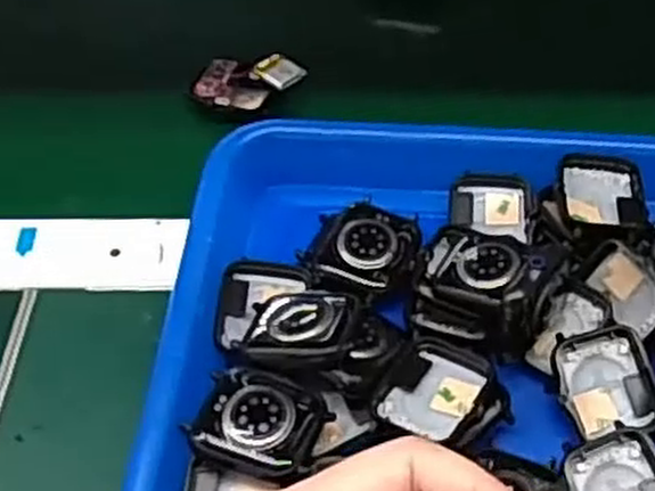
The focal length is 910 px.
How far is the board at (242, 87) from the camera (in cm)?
47.1
